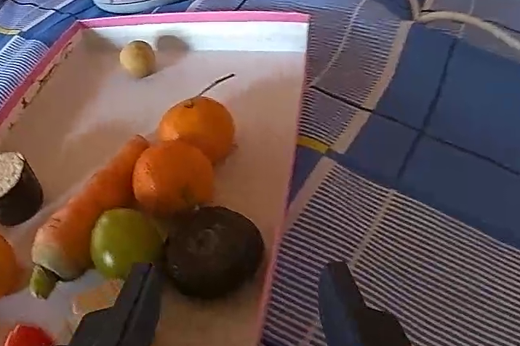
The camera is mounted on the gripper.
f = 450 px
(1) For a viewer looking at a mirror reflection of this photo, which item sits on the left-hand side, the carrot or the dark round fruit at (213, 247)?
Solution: the dark round fruit
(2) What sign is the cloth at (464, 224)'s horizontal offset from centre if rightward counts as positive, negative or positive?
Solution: positive
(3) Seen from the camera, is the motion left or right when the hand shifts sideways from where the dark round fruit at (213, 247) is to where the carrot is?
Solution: left
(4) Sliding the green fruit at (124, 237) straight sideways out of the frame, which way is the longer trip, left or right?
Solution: right
